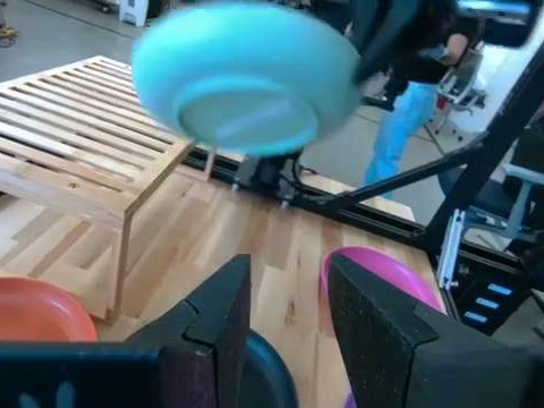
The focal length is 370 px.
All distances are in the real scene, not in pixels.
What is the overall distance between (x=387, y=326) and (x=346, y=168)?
127.61 inches

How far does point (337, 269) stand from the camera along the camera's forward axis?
97mm

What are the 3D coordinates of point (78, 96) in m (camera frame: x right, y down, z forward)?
(-0.267, -0.148, 0.497)

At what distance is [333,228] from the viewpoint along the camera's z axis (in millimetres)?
751

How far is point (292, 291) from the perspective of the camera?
55.7cm

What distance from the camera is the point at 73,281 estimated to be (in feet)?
1.482

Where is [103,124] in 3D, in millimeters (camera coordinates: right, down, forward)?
(-212, -100, 454)

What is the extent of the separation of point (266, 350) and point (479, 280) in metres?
0.581

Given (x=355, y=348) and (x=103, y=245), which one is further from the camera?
(x=103, y=245)

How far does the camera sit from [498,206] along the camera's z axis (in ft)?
7.004

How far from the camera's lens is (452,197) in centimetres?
72.1

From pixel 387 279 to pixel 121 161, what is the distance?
48.2cm

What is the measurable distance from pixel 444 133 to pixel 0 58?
5678 mm

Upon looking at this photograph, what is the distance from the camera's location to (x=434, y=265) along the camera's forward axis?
74.9cm

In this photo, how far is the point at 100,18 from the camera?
4.992 m

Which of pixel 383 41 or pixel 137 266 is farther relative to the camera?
pixel 137 266

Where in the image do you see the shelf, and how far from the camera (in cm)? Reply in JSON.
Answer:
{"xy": [31, 125], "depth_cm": 40.0}

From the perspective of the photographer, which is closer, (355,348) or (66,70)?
(355,348)
